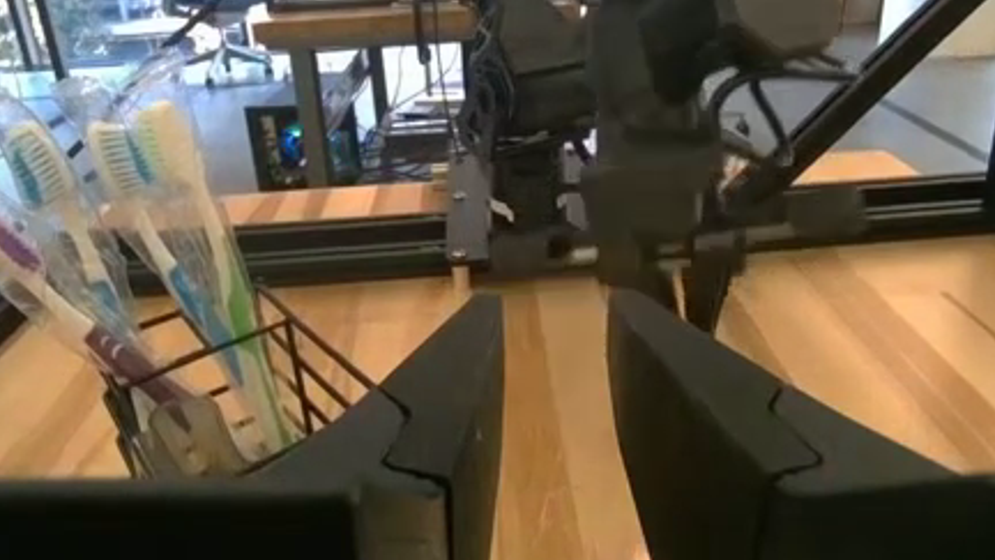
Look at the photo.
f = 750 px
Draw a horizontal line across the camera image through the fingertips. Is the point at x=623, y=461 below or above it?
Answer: Below.
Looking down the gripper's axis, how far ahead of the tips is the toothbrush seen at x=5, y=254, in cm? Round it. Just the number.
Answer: 11
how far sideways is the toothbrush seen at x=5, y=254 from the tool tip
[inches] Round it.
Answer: 6 to the left
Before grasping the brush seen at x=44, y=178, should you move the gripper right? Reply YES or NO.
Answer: NO.
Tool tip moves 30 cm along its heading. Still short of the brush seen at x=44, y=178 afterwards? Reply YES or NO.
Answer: NO.
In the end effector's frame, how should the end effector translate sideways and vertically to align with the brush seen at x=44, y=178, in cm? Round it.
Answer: 17 to the left, 3 down
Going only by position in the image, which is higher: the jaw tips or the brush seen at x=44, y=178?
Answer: The brush seen at x=44, y=178.
